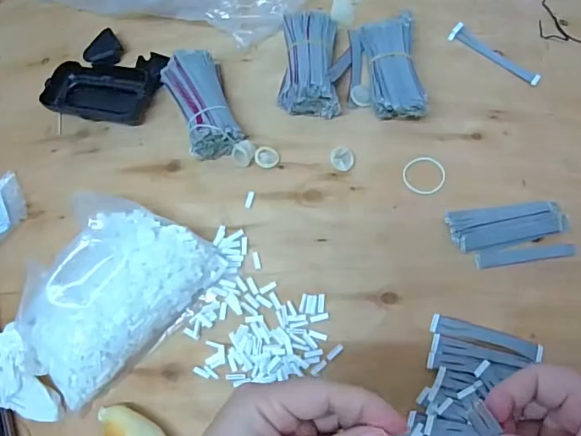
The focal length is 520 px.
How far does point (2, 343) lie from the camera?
367 mm

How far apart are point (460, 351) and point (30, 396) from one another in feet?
1.11

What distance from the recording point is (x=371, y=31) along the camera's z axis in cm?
41.9

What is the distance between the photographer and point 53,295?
337 millimetres

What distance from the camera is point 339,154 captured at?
408mm

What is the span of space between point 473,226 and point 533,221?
5.1cm

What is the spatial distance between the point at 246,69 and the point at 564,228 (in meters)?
0.30

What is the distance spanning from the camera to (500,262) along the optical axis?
1.223ft

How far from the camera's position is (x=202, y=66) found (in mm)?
419

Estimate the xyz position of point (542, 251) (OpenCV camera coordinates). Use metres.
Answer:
(0.196, 0.019, 0.372)

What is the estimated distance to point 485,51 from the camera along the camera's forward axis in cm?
43.4

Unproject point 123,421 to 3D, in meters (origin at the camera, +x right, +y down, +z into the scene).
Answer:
(-0.121, 0.144, 0.341)

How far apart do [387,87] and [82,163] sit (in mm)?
270

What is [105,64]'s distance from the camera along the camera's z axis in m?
0.47

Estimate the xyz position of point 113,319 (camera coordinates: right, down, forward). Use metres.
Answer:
(-0.128, 0.070, 0.353)

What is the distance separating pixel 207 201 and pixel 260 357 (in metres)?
0.13

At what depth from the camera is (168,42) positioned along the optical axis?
1.523 ft
